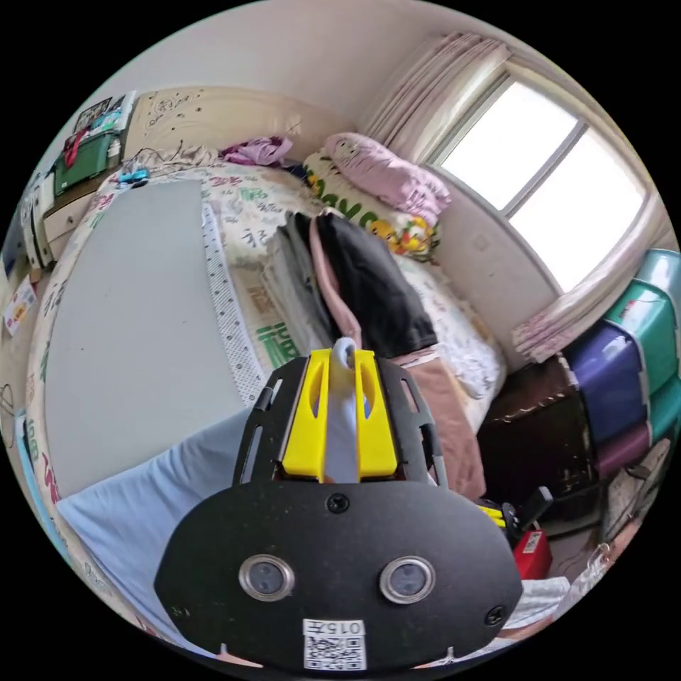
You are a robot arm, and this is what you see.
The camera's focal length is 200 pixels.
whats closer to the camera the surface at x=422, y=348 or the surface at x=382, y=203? The surface at x=422, y=348
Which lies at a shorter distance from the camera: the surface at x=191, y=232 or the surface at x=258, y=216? The surface at x=191, y=232
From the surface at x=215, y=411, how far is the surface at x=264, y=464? 11.6 inches
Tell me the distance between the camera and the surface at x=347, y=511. 1.7 inches
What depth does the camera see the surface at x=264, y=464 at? 2.3 inches
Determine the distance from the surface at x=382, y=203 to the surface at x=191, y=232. 36.2 inches
